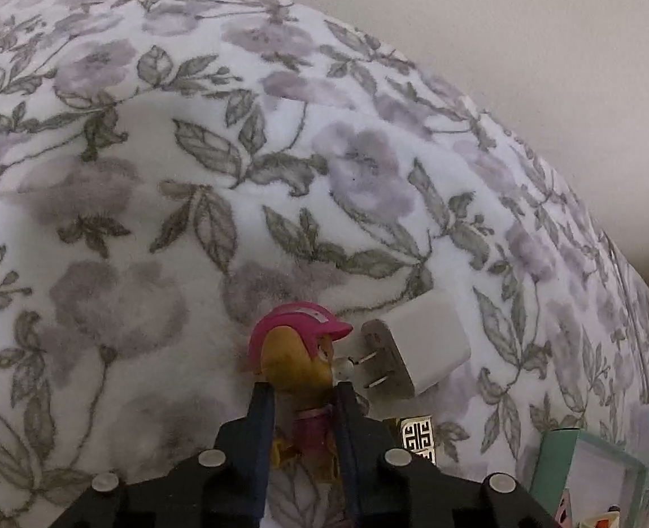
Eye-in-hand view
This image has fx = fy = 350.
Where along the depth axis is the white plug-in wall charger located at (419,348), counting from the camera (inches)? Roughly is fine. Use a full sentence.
In camera coordinates, the white plug-in wall charger located at (419,348) has a depth of 6 inches.
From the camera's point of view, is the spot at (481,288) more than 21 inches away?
no
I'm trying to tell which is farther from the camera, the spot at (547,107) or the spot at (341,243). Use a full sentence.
Out of the spot at (547,107) and the spot at (341,243), the one further from the camera is the spot at (547,107).
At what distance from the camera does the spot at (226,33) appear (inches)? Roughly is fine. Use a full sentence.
The spot at (226,33) lies at roughly 9 inches from the camera.
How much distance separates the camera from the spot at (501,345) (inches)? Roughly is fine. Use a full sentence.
In camera coordinates, the spot at (501,345) has a depth of 8 inches.
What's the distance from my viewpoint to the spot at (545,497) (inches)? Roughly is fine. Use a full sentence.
The spot at (545,497) sits 6 inches from the camera.
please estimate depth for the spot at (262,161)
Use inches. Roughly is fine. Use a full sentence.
From the lens, the spot at (262,161) is about 7 inches away.
